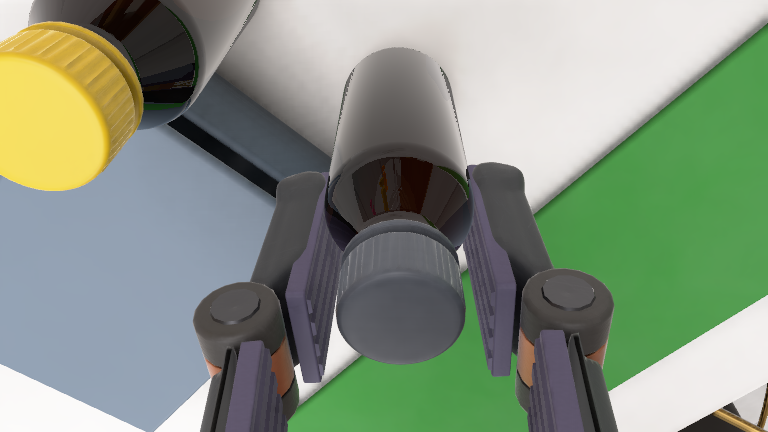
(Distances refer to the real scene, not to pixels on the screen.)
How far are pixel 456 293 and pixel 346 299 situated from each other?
0.02 m

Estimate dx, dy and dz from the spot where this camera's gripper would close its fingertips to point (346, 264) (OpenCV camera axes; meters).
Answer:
(-0.010, 0.002, -0.033)

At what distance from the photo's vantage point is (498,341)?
0.11 m

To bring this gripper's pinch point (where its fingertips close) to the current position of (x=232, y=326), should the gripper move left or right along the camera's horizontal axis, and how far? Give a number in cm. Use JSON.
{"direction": "left", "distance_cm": 2.9}

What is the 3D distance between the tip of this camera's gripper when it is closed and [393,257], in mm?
40

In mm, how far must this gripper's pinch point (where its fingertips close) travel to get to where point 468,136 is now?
66

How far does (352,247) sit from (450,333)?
0.90 inches

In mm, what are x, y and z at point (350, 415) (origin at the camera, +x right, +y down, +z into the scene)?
(-14, 86, 259)

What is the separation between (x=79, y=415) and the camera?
0.27m

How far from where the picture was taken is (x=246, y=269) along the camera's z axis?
0.17 metres

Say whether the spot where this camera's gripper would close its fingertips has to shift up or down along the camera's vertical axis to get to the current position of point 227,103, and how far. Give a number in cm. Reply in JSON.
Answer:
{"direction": "up", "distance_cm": 3.8}

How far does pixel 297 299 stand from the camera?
10.7cm

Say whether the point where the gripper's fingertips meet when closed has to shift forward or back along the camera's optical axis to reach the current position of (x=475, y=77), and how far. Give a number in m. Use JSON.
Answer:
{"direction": "forward", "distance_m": 0.043}

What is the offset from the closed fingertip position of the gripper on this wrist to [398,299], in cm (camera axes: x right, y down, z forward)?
(-0.2, 0.7, -3.9)

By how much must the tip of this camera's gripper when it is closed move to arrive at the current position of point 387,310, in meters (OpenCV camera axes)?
(-0.003, 0.009, -0.038)

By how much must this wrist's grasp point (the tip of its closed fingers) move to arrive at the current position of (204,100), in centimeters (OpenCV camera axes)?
(-5.2, -3.8, 2.5)

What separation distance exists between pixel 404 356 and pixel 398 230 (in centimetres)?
2.2

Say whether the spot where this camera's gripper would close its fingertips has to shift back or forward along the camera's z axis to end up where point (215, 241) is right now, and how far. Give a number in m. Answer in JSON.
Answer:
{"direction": "forward", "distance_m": 0.031}

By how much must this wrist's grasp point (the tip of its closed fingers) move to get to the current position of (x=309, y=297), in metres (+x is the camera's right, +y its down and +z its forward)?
(-0.017, 0.008, -0.028)

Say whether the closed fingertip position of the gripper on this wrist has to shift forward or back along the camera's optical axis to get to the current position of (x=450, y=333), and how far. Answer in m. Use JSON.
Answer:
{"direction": "back", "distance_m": 0.035}
